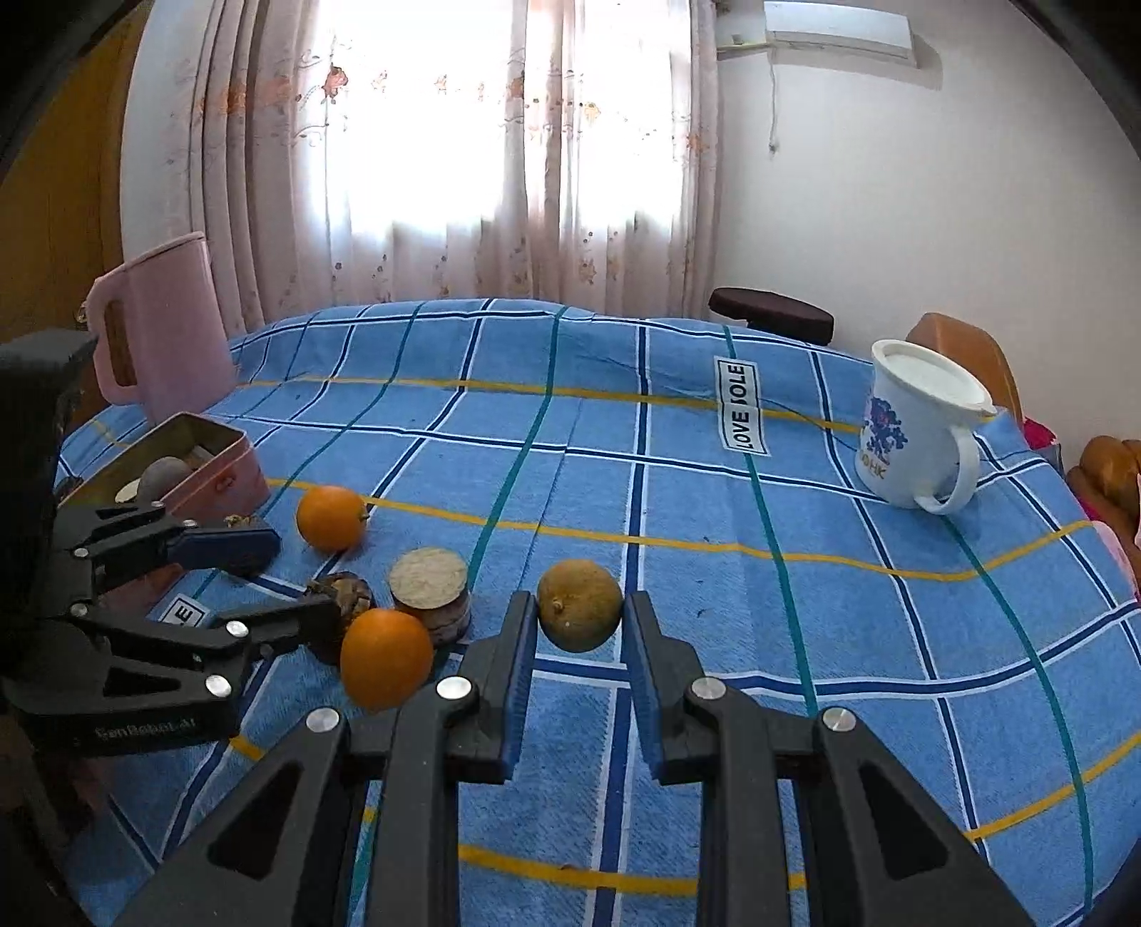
**Would denying that the white mug is to the left of the brownish-yellow fruit located at column 578, row 605 be a mistake?
A. no B. yes**
A

**If you number the objects in this photo along a horizontal line so that the white mug gets a smaller number than the brownish-yellow fruit located at column 578, row 605, do you start counting from the right or left?
A. left B. right**
B

**Which way must the camera pan, right or left, for the tin located at column 206, row 470 to arrive at the middle of the frame?
A. left B. right**
A

**If the camera's view of one object were obstructed by the other after lining them up, which would be getting obstructed, the brownish-yellow fruit located at column 578, row 605 or the white mug?
A. the brownish-yellow fruit B. the white mug**
B

**In pixel coordinates where y counts downward from the top row, which of the white mug or the brownish-yellow fruit located at column 578, row 605 has the larger y value?
A. the brownish-yellow fruit B. the white mug**
A

**Is the claim 'the white mug is nearer the camera than the brownish-yellow fruit located at column 578, row 605' false?
A. yes B. no**
A

